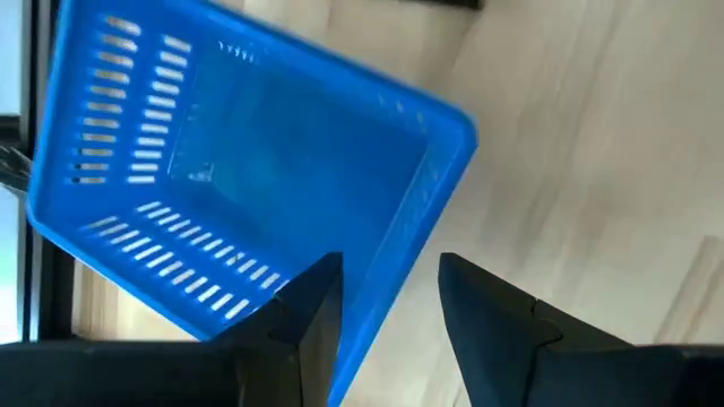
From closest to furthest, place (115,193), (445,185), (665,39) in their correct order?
(445,185) < (665,39) < (115,193)

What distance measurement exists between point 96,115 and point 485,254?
0.591ft

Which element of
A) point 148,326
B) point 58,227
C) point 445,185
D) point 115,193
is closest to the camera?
point 445,185

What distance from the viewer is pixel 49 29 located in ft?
0.623

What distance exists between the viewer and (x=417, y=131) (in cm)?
15.7

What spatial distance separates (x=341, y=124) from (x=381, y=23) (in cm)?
4.7

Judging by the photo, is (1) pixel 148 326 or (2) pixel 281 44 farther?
(1) pixel 148 326

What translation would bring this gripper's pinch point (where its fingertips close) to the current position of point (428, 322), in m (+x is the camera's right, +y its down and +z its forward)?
(0.020, 0.036, 0.065)

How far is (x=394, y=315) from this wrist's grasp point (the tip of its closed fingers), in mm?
78

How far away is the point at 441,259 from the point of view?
10.2 cm

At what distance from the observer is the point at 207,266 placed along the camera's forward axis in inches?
6.77

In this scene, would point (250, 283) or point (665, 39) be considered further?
point (250, 283)

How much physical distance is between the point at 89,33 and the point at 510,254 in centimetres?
19.3

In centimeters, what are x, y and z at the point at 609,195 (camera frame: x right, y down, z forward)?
(9.7, -0.5, 14.4)

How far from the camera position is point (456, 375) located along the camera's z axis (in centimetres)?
17.5

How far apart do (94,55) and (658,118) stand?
221 mm

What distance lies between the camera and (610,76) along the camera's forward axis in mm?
137

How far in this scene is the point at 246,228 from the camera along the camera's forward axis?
0.191m

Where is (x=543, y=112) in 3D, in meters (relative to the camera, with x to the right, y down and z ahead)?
(0.072, -0.038, 0.146)

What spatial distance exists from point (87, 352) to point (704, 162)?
18.4cm

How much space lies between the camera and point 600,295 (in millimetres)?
152

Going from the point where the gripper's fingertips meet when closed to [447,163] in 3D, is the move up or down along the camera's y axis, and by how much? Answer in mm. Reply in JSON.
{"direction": "up", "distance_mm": 32}

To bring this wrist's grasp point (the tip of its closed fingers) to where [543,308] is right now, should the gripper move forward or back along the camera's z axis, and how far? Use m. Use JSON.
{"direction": "back", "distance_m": 0.039}

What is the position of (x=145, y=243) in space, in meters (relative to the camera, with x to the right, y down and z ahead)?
(-0.102, 0.017, 0.169)

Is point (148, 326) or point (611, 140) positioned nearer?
point (611, 140)

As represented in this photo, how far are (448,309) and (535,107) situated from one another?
3.76 inches

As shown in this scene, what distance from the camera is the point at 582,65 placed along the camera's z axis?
0.457ft
